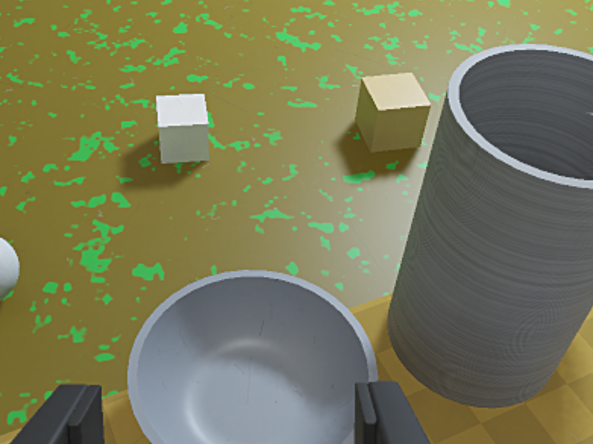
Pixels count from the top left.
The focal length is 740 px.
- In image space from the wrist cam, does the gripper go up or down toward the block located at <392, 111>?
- Go up to aim at the block located at <392, 111>.
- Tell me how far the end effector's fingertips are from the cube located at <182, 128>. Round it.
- I'd put it at 0.21 m.
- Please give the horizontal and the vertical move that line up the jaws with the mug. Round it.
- It needs 0.07 m to the right and 0.02 m up.
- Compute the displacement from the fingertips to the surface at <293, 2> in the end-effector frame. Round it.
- Go 0.02 m to the right, 0.10 m up and 0.35 m forward.
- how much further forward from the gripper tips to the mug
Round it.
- Around 0.07 m forward.
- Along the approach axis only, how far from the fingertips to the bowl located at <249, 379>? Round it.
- 0.12 m.
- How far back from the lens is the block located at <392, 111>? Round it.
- About 0.34 m from the camera.
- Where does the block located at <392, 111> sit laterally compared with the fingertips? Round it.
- Looks like 0.06 m to the right.
